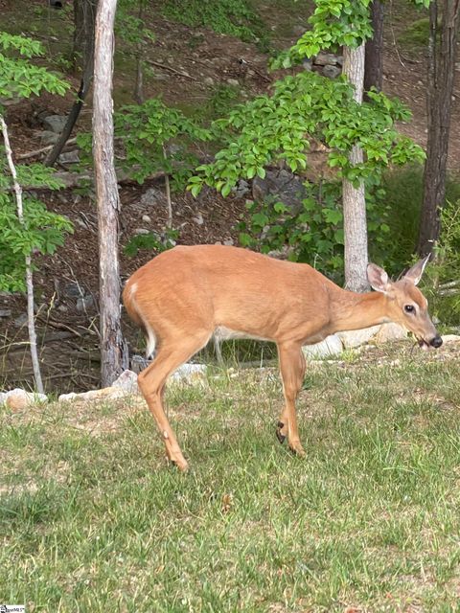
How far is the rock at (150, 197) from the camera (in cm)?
1571.9
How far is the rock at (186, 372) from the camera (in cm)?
840.6
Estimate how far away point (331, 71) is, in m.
18.312
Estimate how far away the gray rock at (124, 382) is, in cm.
871.9
